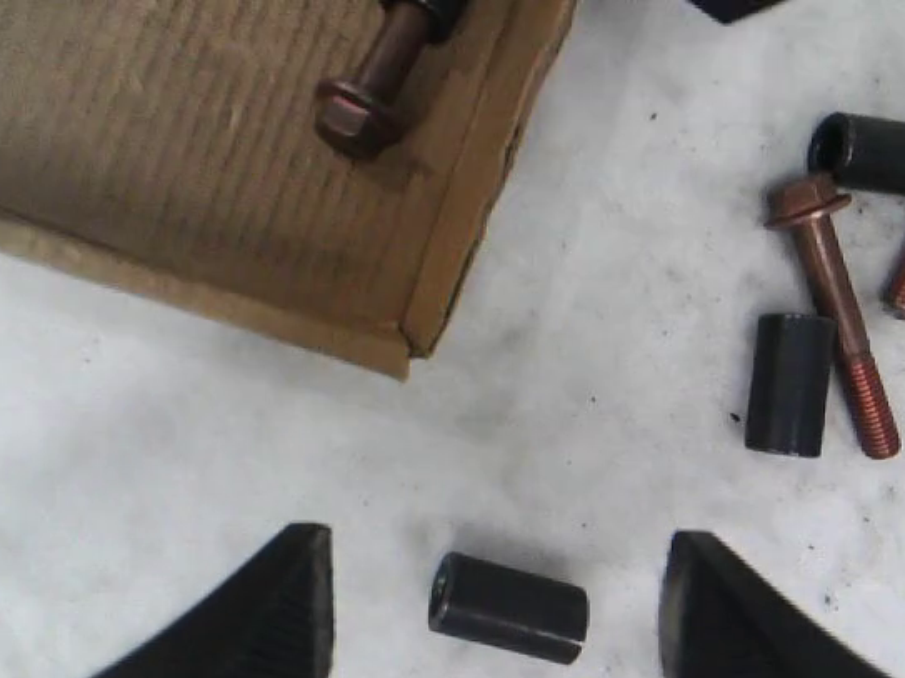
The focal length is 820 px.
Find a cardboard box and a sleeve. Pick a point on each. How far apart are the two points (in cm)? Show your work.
Cardboard box: at (159, 165), depth: about 17.4 cm
Sleeve: at (509, 608), depth: about 17.7 cm
Offset across the image: about 11.9 cm
Depth offset = 17.7 - 17.4 = 0.3 cm
Straight-line distance = sqrt(offset across the image^2 + depth offset^2) = sqrt(11.9^2 + 0.3^2) = 11.9 cm
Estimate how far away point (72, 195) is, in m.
0.170
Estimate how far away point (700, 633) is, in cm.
10.2
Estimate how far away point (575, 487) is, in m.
0.195
